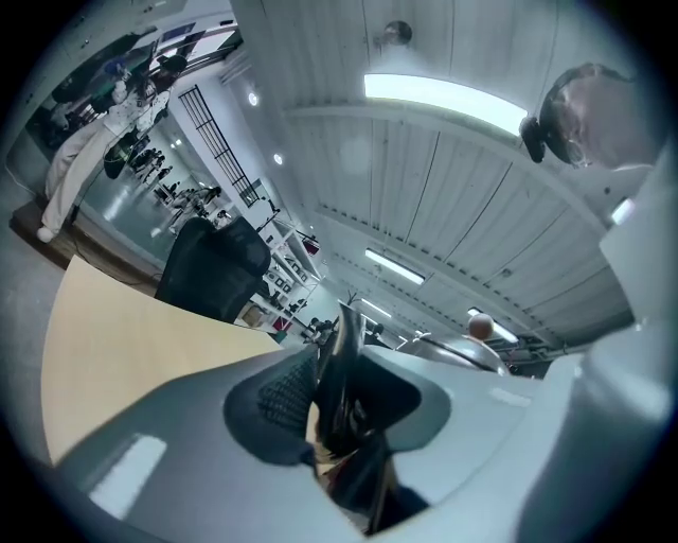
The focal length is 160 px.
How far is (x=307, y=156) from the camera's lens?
1.911 metres

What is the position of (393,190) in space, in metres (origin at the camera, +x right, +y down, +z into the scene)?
(0.619, -0.913, 1.633)

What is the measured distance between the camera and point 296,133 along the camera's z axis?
1.595 metres

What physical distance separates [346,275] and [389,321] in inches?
68.05

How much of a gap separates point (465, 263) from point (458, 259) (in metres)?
0.116

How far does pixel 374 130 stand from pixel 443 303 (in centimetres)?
305.1

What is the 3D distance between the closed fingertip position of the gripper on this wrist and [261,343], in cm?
73.0

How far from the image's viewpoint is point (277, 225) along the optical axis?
7.181 feet

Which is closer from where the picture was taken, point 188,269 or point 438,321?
point 188,269

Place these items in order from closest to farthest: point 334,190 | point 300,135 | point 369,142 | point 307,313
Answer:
point 369,142 < point 300,135 < point 334,190 < point 307,313

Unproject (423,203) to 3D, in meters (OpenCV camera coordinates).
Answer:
(0.911, -0.738, 1.528)

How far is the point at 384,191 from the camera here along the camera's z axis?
5.662ft

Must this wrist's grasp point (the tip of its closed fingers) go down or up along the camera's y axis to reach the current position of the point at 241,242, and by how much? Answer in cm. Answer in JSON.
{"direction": "up", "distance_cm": 15.9}

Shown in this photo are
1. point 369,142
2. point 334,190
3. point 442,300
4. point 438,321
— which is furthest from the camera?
point 438,321

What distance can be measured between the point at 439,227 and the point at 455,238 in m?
0.225

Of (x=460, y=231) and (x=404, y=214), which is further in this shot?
(x=404, y=214)

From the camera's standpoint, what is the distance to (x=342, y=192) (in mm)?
2148

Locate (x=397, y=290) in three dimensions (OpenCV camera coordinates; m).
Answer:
(1.379, 0.423, 3.573)

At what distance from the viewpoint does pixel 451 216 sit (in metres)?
1.428

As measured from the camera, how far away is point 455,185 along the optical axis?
3.795ft

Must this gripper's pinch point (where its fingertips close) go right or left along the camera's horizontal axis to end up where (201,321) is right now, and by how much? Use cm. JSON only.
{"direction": "left", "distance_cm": 45.8}

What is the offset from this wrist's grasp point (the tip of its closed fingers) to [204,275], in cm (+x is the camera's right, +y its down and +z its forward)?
(-46.3, -4.2, 34.7)

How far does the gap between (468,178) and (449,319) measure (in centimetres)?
309.3

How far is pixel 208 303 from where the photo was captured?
19.80 inches

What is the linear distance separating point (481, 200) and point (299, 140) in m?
2.164

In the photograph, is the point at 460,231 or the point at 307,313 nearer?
the point at 460,231

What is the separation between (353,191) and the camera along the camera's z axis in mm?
2018
